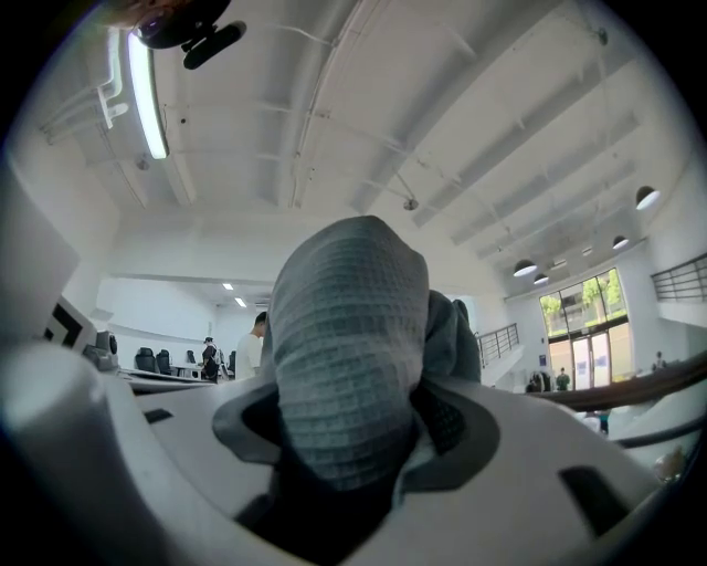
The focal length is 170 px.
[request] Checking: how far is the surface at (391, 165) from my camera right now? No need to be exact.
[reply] 201 centimetres
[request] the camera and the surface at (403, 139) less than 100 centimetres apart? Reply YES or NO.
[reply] NO
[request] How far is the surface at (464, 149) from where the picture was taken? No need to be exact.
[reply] 187 centimetres
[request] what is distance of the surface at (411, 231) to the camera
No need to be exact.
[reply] 354 centimetres
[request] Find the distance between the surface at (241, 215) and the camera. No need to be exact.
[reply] 198 centimetres
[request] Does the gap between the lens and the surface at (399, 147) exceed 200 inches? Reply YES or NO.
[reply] NO
